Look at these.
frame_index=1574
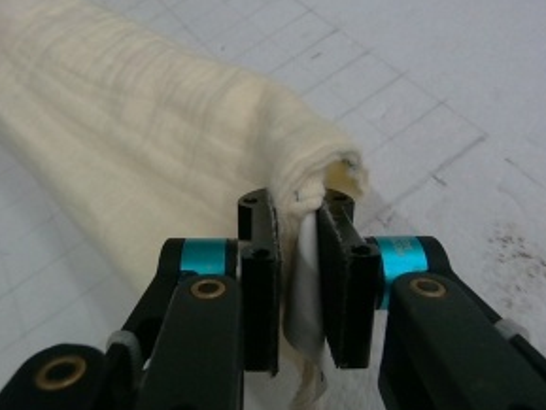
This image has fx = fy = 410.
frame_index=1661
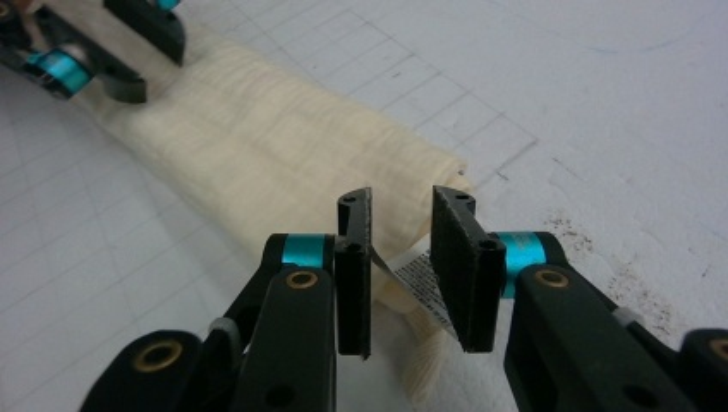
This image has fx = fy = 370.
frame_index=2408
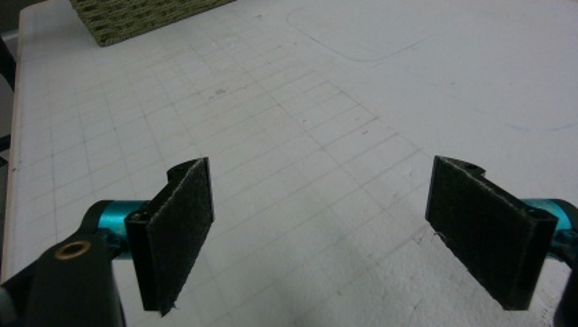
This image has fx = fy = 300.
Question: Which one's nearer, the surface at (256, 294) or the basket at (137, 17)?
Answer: The surface at (256, 294).

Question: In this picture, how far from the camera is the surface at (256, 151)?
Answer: Approx. 20.1 cm.

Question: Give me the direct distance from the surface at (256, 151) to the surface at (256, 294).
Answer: Approx. 9.3 cm.

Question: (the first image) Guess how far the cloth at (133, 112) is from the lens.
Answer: Approx. 16.0 cm.

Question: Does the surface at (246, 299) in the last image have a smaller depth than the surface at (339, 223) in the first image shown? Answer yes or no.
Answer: No.

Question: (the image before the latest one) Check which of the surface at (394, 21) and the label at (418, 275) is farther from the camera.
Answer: The surface at (394, 21).

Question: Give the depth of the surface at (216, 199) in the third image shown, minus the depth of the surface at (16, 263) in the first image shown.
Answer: 2.9 cm.

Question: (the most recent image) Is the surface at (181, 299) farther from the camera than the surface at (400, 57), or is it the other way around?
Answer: The surface at (400, 57).

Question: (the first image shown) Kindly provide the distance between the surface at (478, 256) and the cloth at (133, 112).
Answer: Approx. 13.2 cm.

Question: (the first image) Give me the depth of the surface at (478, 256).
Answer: Approx. 12.2 cm.

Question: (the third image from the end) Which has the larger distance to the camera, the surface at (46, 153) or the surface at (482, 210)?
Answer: The surface at (46, 153).

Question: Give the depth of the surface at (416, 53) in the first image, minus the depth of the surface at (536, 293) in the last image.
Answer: 3.7 cm.

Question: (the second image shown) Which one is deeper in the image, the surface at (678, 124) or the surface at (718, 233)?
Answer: The surface at (678, 124).

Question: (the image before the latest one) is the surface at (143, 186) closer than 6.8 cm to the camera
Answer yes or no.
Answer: No.

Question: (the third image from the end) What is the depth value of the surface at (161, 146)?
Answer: Approx. 15.2 cm.

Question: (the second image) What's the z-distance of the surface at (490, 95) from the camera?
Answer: Approx. 16.9 cm.

